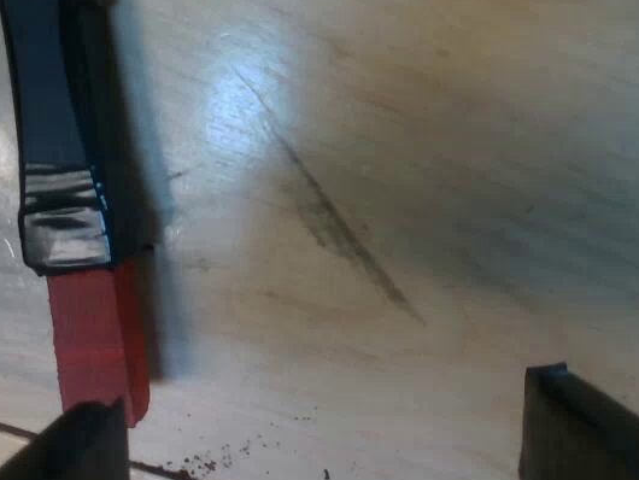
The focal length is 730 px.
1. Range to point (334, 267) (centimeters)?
21.7 cm.
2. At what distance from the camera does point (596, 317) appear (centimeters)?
21.8 cm.
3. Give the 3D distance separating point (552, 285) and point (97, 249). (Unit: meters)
0.129 m.
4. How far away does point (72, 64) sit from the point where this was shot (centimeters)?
18.6 cm.
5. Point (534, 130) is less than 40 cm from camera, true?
Yes.
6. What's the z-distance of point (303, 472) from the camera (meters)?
0.234 m.
